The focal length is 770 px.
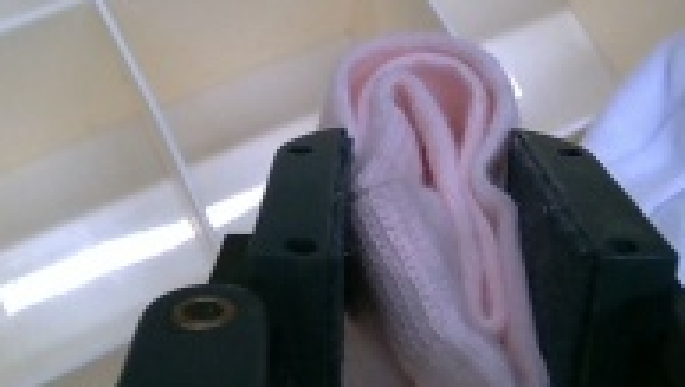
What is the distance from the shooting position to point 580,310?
0.080 m

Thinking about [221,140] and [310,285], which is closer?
[310,285]

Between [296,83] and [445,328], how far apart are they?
0.112 metres

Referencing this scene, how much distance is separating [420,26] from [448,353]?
0.088 m

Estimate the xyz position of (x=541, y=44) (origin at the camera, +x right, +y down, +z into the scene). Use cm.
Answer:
(5.2, -3.9, 20.0)

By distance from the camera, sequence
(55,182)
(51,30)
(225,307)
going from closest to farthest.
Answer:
(225,307) < (51,30) < (55,182)

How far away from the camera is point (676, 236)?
0.370 feet

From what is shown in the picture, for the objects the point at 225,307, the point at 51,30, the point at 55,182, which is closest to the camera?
the point at 225,307

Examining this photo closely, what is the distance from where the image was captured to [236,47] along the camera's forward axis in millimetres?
181

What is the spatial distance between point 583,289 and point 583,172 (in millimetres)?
20

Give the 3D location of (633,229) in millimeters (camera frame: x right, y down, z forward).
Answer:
(31, 4, 82)

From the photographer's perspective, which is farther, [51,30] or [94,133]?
[94,133]

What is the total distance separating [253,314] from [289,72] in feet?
0.417

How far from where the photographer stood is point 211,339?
0.070m

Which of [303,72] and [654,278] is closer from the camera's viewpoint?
[654,278]

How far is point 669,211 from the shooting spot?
0.115 m

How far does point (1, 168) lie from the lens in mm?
179

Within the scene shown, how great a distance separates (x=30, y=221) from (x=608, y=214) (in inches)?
5.38

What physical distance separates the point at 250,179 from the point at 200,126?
0.061ft

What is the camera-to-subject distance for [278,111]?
0.190m

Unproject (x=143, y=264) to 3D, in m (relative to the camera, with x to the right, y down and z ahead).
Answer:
(-0.044, 0.016, 0.174)

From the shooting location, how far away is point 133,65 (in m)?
0.147

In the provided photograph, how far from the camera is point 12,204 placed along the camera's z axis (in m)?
0.179
